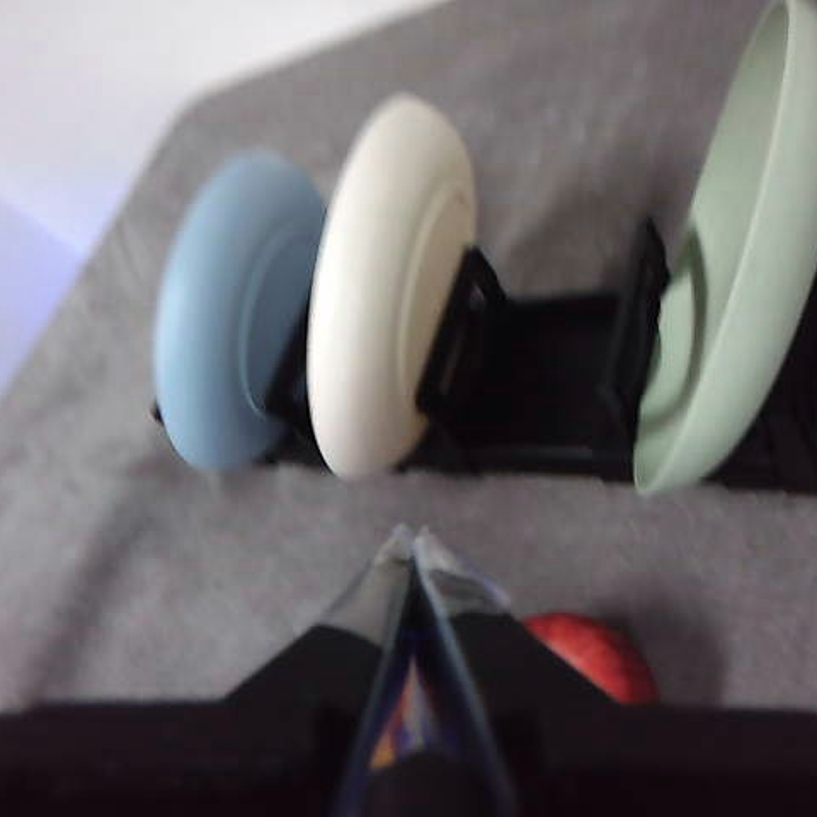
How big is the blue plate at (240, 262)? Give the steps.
Physical span ≈ 19.2 cm
Opposite edges: (202, 466), (261, 150)
Apparent span = √((261 − 202)² + (466 − 150)²) = 321 px
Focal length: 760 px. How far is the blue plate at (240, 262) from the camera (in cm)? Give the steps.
Depth = focal length × physical span ÷ apparent span = 760 × 19.2 ÷ 321 = 45.5 cm
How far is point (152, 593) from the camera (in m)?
0.55
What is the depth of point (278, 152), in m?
0.81
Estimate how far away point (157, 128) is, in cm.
112.6
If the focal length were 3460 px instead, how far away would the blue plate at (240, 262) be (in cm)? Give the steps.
Depth = focal length × physical span ÷ apparent span = 3460 × 19.2 ÷ 321 = 207.0 cm
